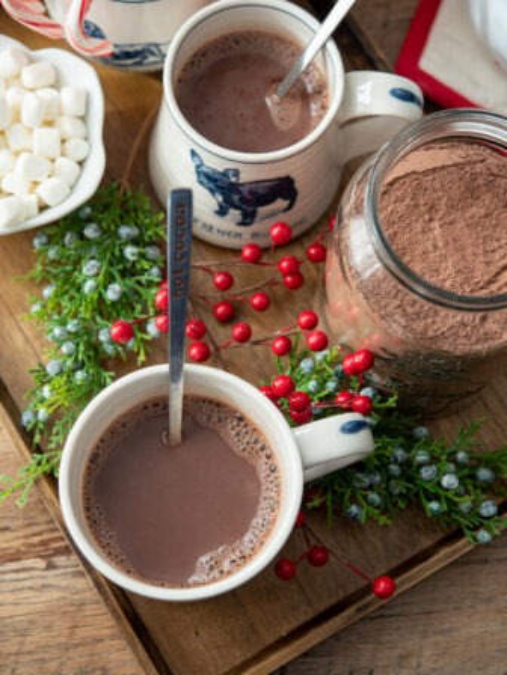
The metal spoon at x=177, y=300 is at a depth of 536mm.
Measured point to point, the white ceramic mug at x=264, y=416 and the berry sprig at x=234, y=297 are 104mm apart.
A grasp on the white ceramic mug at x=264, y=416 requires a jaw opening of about 87mm.
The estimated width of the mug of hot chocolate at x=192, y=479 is 94mm.
